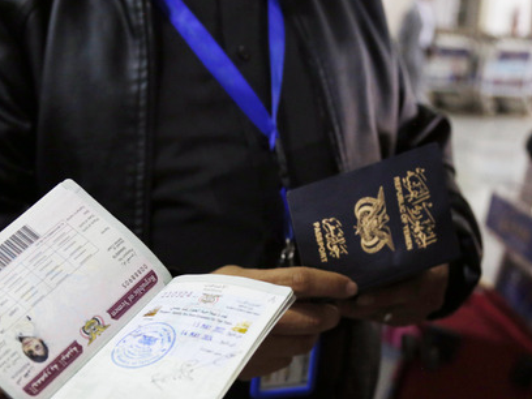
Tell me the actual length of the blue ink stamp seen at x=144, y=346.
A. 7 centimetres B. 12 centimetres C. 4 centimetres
C

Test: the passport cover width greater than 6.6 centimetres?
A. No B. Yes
B

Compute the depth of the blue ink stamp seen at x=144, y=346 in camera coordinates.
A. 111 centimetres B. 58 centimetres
B

